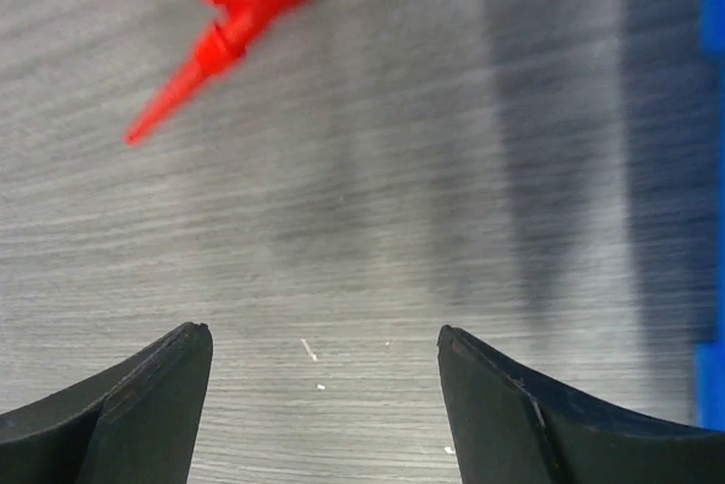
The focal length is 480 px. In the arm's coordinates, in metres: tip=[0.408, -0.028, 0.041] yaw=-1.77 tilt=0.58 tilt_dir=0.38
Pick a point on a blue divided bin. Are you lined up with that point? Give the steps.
Blue divided bin: pixel (704, 358)
Going straight down, the gripper lands at: (350, 297)
Gap right in the image: about 0.112 m
Gap up in the image: about -0.003 m
Image right, in the arm's axes = (cos(yaw), sin(yaw)) = (cos(-1.77), sin(-1.77)) = (-0.198, -0.980)
Image up, in the arm's axes = (-sin(yaw), cos(yaw)) = (0.980, -0.198)
Move = gap right * image right + gap up * image up = 0.112 * (-0.198, -0.980) + (-0.003) * (0.980, -0.198) = (-0.025, -0.109) m
New position = tip + move = (0.408, -0.028) + (-0.025, -0.109) = (0.383, -0.137) m
Length of the move = sqrt((-0.025)^2 + (-0.109)^2) = 0.112 m
Lined up (within 0.02 m)? 0.112 >= 0.02, so no
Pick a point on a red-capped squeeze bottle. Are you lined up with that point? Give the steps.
Red-capped squeeze bottle: pixel (252, 3)
Going straight down, the gripper lands at: (350, 297)
Gap right in the image: about -0.029 m
Gap up in the image: about 0.093 m
Image right, in the arm's axes = (cos(yaw), sin(yaw)) = (cos(-1.77), sin(-1.77)) = (-0.198, -0.980)
Image up, in the arm's axes = (-sin(yaw), cos(yaw)) = (0.980, -0.198)
Move = gap right * image right + gap up * image up = -0.029 * (-0.198, -0.980) + 0.093 * (0.980, -0.198) = (0.097, 0.010) m
New position = tip + move = (0.408, -0.028) + (0.097, 0.010) = (0.505, -0.018) m
Length of the move = sqrt(0.097^2 + 0.010^2) = 0.098 m
Lined up (within 0.02 m)? 0.098 >= 0.02, so no
